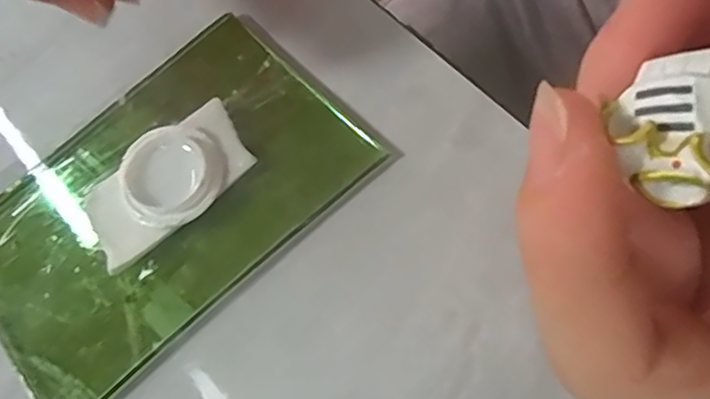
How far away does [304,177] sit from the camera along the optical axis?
0.172 meters

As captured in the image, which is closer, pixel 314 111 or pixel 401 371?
pixel 401 371

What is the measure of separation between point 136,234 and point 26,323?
0.035 meters

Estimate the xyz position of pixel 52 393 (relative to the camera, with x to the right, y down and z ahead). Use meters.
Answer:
(-0.074, 0.047, 0.158)

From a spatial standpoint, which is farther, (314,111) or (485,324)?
(314,111)

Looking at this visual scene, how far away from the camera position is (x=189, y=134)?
0.173 meters

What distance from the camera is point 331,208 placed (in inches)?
6.76

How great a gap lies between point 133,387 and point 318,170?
7.1cm

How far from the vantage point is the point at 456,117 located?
17.7 centimetres

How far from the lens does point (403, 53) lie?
18.6cm

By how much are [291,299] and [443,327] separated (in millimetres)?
39

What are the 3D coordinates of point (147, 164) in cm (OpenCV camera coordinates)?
(-5.5, -0.9, 17.0)

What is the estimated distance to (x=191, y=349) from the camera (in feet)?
0.530

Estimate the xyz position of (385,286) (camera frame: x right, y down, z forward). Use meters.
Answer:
(0.008, 0.022, 0.164)

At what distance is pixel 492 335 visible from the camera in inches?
6.15

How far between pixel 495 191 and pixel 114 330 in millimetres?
104

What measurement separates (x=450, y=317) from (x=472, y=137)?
5.0 cm

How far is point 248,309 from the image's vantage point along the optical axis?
16.4cm

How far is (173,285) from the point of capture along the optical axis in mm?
163
